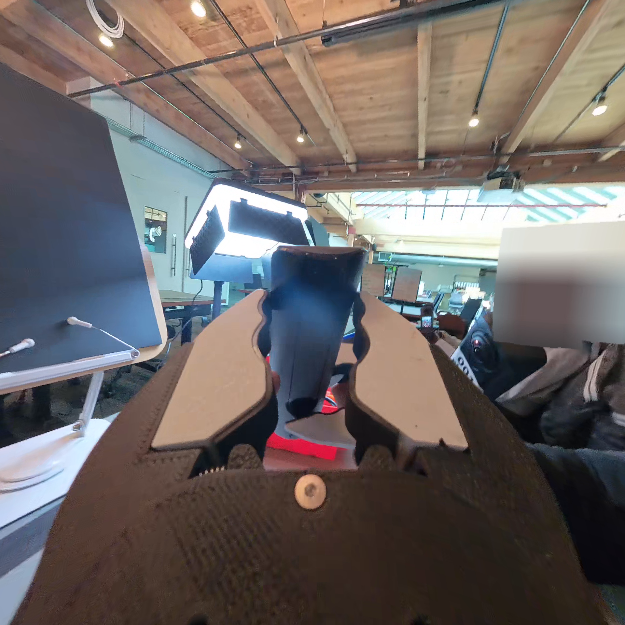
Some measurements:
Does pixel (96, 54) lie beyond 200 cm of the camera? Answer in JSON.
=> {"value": true}
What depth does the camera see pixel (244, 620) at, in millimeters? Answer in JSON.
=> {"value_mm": 36}
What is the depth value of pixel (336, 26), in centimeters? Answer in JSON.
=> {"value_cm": 208.6}
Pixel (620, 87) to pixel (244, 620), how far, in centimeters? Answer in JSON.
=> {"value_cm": 505.0}
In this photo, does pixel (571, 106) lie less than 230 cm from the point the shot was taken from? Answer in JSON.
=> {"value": false}
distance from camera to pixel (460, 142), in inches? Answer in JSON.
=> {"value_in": 164.5}
